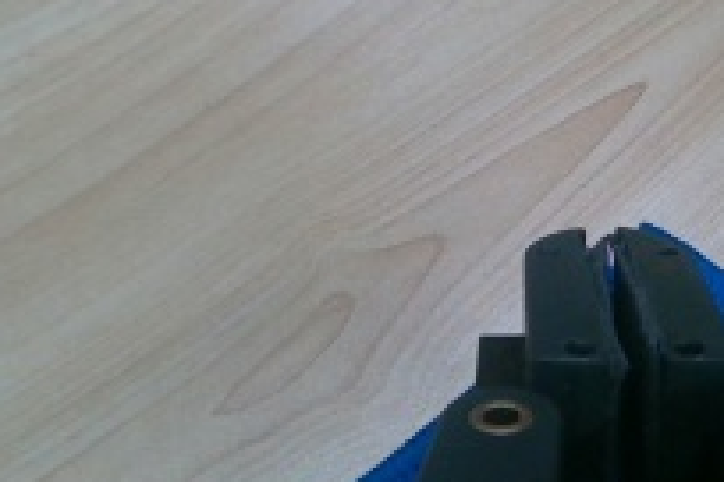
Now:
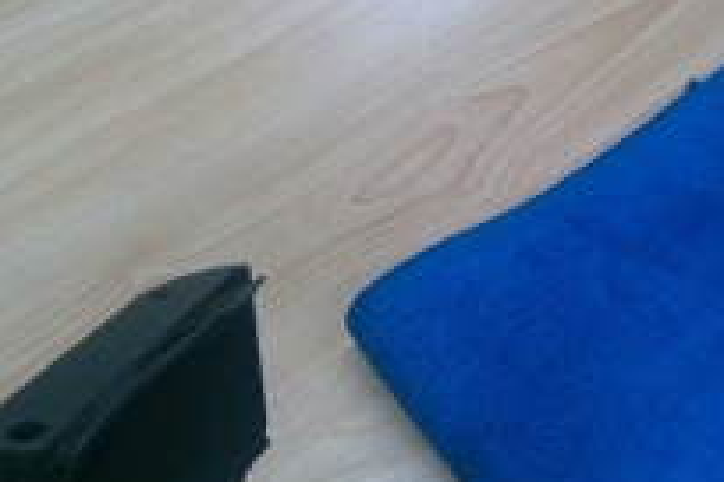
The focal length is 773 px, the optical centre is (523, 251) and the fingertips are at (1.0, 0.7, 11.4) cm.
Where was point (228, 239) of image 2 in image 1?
[50, 473]
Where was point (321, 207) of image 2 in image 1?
[174, 421]
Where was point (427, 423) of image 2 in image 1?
out of view
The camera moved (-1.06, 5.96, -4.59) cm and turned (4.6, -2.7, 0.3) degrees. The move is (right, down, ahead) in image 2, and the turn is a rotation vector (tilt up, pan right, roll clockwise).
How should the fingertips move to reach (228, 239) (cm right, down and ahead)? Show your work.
In image 1: (50, 473)
Lens distortion: small
Without the rotation = (50, 473) rotated by (-4.6, 2.7, -0.3) degrees = (88, 537)
Disparity in y = 537 − 239 = 298 px
Pixels from centre = 537 − 251 = 286 px
Depth = (focal length × move down − pixels from centre × move ahead) ÷ disparity = (773 × 5.96 − 286 × (-4.59)) ÷ 298 = (4607.08 − (-1312.74)) ÷ 298 = 5919.82 ÷ 298 = 19.9 cm
Right of the camera = (x − centre x) × depth ÷ focal length = (228 − 523) × 19.9 ÷ 773 = -7.6 cm
Down from the camera = (y − centre y) × depth ÷ focal length = (239 − 251) × 19.9 ÷ 773 = -0.3 cm
Offset = (right, down, depth) − fingertips = (-7.6, -0.3, 19.9) − (1.0, 0.7, 11.4) = (-8.6, -1.0, 8.5) cm
Between the fingers? no
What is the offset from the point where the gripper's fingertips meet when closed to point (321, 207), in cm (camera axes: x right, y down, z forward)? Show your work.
In image 1: (174, 421)
Lens distortion: small
Without the rotation = (174, 421) rotated by (-4.6, 2.7, -0.3) degrees = (211, 485)
Disparity in y = 485 − 207 = 278 px
Pixels from centre = 485 − 251 = 234 px
Depth = (focal length × move down − pixels from centre × move ahead) ÷ disparity = (773 × 5.96 − 234 × (-4.59)) ÷ 278 = (4607.08 − (-1074.06)) ÷ 278 = 5681.14 ÷ 278 = 20.4 cm
Right of the camera = (x − centre x) × depth ÷ focal length = (321 − 523) × 20.4 ÷ 773 = -5.3 cm
Down from the camera = (y − centre y) × depth ÷ focal length = (207 − 251) × 20.4 ÷ 773 = -1.2 cm
Offset = (right, down, depth) − fingertips = (-5.3, -1.2, 20.4) − (1.0, 0.7, 11.4) = (-6.3, -1.9, 9.0) cm
Between the fingers? no
